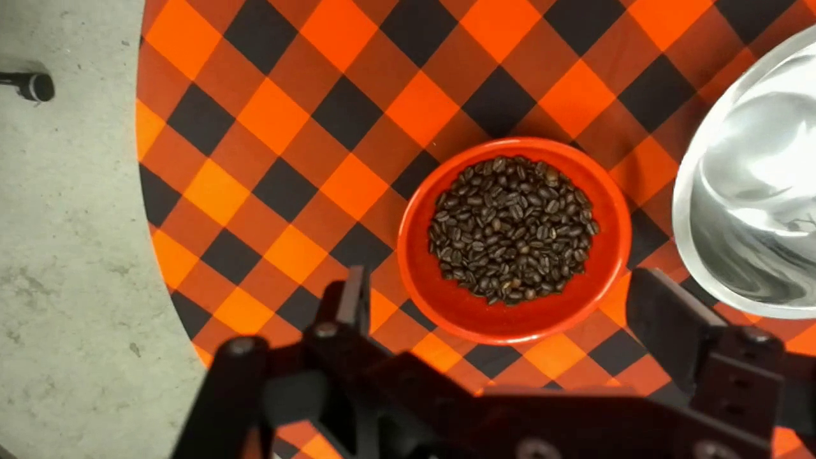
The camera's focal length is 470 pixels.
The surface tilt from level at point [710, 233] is 52 degrees.
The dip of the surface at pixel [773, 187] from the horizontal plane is 13 degrees.
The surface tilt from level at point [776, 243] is 40 degrees.
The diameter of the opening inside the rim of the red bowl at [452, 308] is 15 cm.
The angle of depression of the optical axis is 65 degrees.
